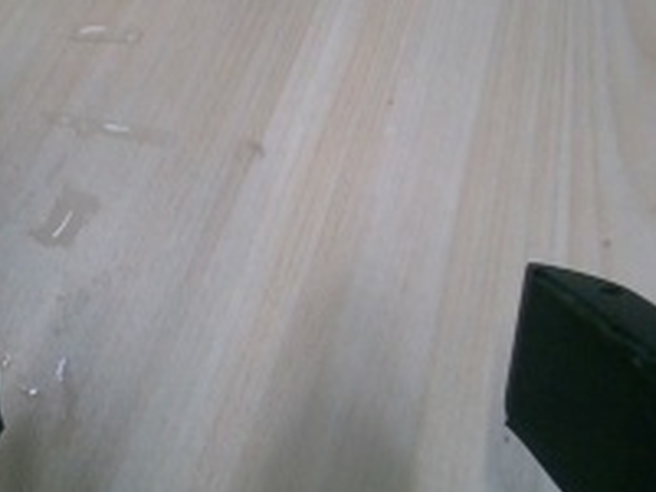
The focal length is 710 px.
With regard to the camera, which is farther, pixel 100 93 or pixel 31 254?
pixel 100 93

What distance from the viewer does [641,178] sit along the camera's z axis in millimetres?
165

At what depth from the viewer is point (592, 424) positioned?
89 millimetres

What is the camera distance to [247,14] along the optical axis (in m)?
0.163

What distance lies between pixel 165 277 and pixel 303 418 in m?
0.035

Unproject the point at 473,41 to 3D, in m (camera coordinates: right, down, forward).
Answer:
(0.032, -0.047, 0.174)

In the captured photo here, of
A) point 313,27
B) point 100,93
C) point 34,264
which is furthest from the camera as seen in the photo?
point 313,27

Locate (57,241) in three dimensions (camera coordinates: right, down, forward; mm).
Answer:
(-50, -1, 125)

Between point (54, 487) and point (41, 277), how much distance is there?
3.7 cm

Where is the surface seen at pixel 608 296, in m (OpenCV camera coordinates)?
(0.033, 0.006, 0.093)

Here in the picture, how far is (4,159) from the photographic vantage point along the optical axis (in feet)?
0.428

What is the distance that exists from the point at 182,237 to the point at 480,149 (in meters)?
0.067

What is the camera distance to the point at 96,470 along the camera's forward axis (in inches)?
4.25

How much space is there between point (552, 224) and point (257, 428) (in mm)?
74

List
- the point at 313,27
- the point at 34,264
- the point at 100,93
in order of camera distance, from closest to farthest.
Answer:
the point at 34,264, the point at 100,93, the point at 313,27

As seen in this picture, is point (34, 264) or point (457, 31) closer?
point (34, 264)

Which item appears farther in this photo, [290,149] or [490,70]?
[490,70]

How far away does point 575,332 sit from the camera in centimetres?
9.2

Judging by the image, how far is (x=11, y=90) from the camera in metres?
0.138

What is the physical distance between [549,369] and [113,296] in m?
0.071

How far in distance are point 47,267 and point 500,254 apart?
8.6 centimetres

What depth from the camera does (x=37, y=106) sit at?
13.8cm

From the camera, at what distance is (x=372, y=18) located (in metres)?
0.171
